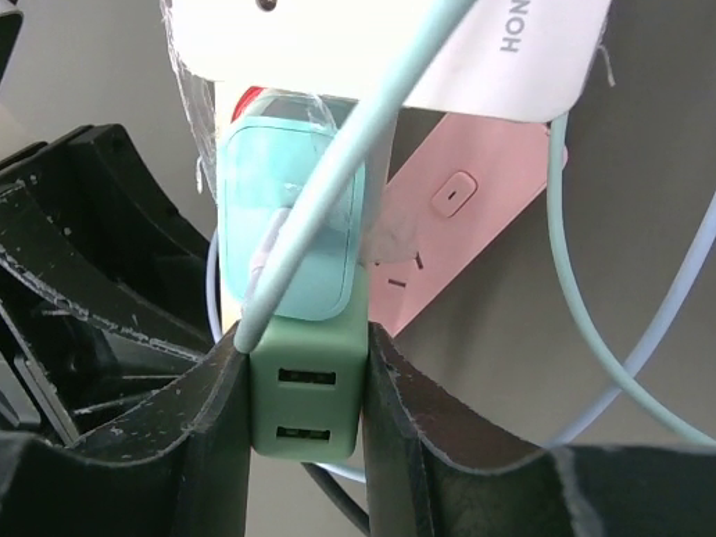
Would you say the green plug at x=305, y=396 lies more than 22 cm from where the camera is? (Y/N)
N
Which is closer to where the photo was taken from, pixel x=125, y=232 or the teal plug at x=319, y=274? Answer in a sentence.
Pixel x=125, y=232 and the teal plug at x=319, y=274 differ in depth, and the closer of them is the teal plug at x=319, y=274.
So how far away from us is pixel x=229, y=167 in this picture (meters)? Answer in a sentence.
Seen from the camera, pixel x=229, y=167 lies at a depth of 0.113 m.
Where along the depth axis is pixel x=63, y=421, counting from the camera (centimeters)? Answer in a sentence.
The range from the camera to pixel x=63, y=421 is 17.9 cm.
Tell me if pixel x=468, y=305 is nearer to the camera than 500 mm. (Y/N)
Y
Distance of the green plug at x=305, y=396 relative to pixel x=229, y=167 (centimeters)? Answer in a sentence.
The direct distance between pixel x=229, y=167 and the green plug at x=305, y=396 works out to 5.3 cm.
